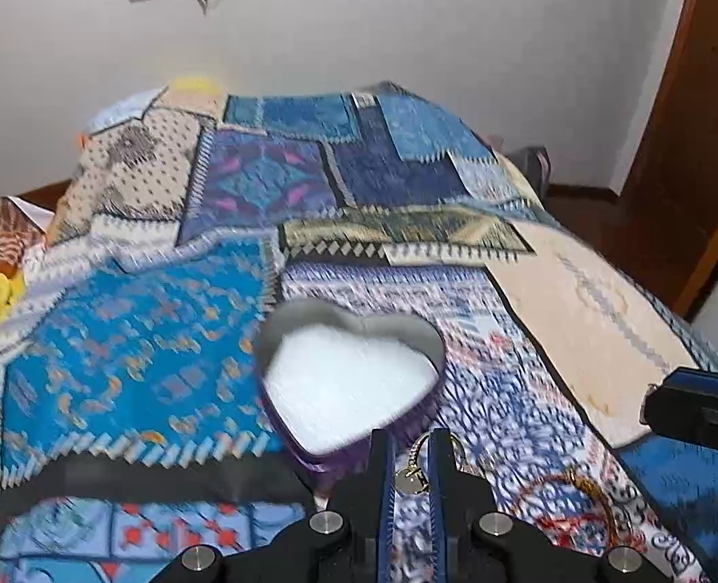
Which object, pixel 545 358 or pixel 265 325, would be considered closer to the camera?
pixel 265 325

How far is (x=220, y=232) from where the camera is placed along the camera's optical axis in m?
0.421

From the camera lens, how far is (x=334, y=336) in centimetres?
23.3

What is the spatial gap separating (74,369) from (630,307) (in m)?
0.444

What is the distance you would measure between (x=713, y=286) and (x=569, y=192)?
111.3cm

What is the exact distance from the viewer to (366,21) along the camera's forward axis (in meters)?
1.227

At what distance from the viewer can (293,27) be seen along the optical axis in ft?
3.895

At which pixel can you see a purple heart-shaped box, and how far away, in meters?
(344,375), 0.211 meters

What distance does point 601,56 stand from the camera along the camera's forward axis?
1444 mm

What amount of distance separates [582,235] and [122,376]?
1.887m

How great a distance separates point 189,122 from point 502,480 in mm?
645

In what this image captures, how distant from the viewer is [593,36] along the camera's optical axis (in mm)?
1375

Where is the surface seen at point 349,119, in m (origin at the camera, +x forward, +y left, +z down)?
(0.746, 0.024, -0.326)

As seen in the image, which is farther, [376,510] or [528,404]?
[528,404]

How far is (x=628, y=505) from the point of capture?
0.516ft

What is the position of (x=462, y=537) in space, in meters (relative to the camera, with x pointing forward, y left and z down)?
(0.071, -0.020, 0.049)

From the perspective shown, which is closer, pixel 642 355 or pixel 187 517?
pixel 187 517

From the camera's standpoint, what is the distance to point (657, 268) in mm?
1565
